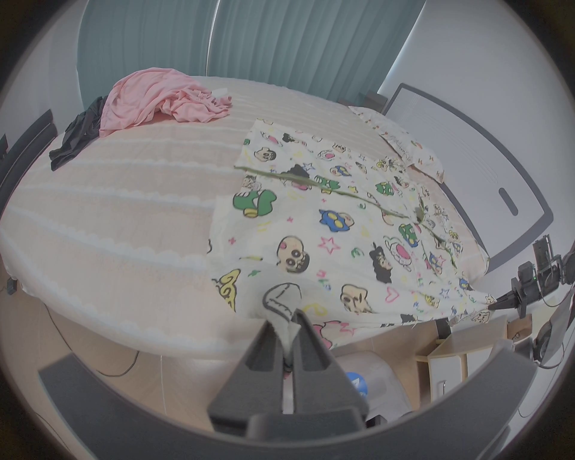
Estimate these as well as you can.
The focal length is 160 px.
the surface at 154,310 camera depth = 4.1 in
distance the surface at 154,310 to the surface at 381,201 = 15.9 in
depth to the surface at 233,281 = 4.8 in
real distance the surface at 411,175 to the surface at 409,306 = 23.0 in
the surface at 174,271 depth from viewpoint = 5.0 in
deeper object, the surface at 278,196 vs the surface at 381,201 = the surface at 381,201
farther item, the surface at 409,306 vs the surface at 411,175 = the surface at 411,175
